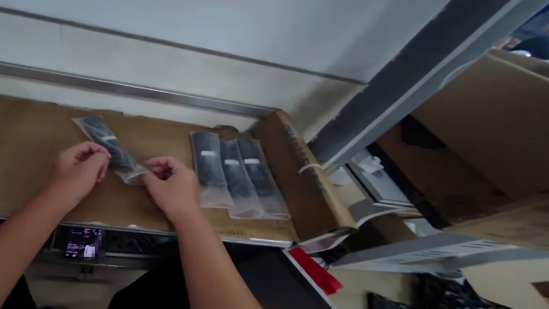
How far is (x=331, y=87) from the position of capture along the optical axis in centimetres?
62.8

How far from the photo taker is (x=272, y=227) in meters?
0.455

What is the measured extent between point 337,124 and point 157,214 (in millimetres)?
354

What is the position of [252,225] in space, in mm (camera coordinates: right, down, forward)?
(-32, 145, 438)

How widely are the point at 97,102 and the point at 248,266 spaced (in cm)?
51.9

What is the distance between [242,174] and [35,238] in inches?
14.04

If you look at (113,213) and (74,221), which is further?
(113,213)

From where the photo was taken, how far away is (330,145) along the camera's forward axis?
0.545 m

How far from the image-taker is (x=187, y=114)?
1.922ft

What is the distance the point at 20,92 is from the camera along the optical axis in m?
0.379

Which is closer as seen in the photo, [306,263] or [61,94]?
[61,94]

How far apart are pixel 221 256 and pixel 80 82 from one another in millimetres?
476

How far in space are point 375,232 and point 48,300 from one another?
1370 millimetres

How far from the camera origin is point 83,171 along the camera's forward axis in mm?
269

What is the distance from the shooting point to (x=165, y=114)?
1.823 feet

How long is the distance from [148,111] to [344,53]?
0.369 m

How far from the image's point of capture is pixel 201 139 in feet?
1.748

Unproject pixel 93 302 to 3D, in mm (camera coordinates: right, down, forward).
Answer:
(-514, 614, 657)

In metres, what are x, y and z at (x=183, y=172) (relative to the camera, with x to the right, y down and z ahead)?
(-0.118, 0.032, 0.363)

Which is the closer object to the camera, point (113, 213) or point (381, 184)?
point (113, 213)

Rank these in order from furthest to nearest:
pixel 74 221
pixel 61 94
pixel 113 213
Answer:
pixel 61 94
pixel 113 213
pixel 74 221

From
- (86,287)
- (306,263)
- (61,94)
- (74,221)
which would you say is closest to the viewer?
(74,221)

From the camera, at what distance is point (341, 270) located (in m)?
1.484
